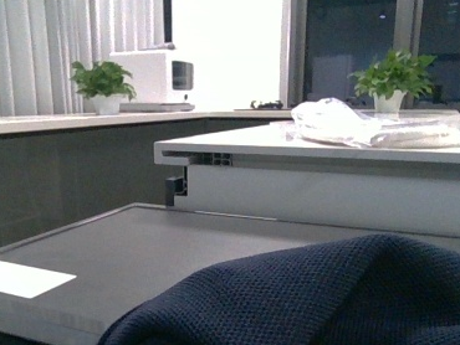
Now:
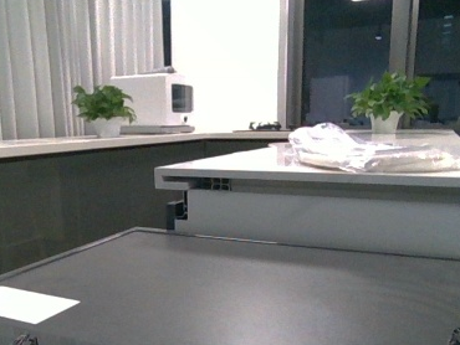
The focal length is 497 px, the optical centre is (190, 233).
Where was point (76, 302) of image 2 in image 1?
[72, 276]
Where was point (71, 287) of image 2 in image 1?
[67, 262]
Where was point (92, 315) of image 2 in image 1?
[89, 290]
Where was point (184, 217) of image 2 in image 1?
[184, 193]
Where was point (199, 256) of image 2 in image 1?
[199, 232]
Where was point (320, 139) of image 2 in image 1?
[323, 114]
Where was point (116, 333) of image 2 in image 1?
[113, 307]
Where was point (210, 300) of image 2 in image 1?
hidden
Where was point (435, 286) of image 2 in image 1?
hidden
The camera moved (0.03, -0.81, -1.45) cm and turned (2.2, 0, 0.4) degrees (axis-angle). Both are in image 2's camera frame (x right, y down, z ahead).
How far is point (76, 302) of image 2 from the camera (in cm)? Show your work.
Same point in image 1: (72, 276)
Lens distortion: small
Corrected for the turn = (72, 276) rotated by (-2.2, 0, -0.4) degrees = (72, 296)
Disparity in y = 296 - 302 = -6 px, too small to triangulate
Depth: about 54.5 cm
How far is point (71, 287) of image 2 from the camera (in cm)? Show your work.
Same point in image 1: (67, 262)
Lens distortion: small
Corrected for the turn = (67, 262) rotated by (-2.2, 0, -0.4) degrees = (67, 282)
Disparity in y = 282 - 287 = -5 px, too small to triangulate
Depth: about 59.8 cm
